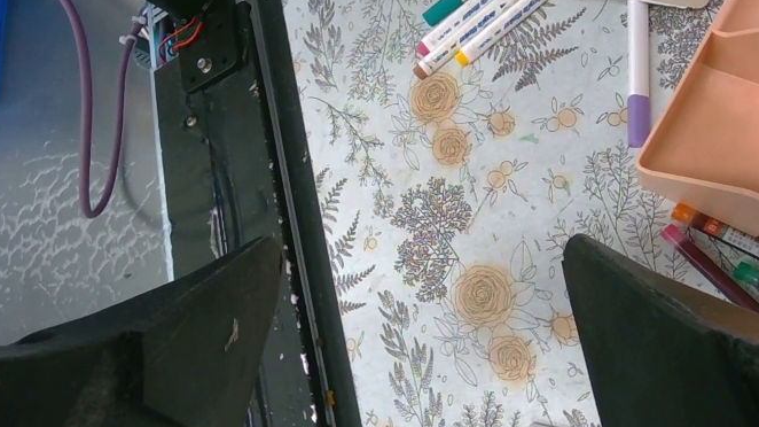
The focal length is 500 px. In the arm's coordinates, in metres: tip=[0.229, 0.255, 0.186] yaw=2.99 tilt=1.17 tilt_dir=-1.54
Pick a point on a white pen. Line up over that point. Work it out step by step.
White pen: at (475, 47)
Going straight down, the gripper lands at: (541, 280)
Gap right in the picture ≈ -0.033 m
Gap up in the picture ≈ 0.162 m
Picture right, in the arm's axes = (cos(yaw), sin(yaw)) = (cos(2.99), sin(2.99)) = (-0.989, 0.151)
Picture up, in the arm's axes = (-sin(yaw), cos(yaw)) = (-0.151, -0.989)
Move = gap right · picture right + gap up · picture up = -0.033 · (-0.989, 0.151) + 0.162 · (-0.151, -0.989) = (0.008, -0.165) m
Target = tip + move = (0.229, 0.255) + (0.008, -0.165) = (0.237, 0.090) m
Distance to move = √(0.008² + (-0.165)²) = 0.165 m
Lined up already (within 0.02 m)? 0.165 ≥ 0.02, so no
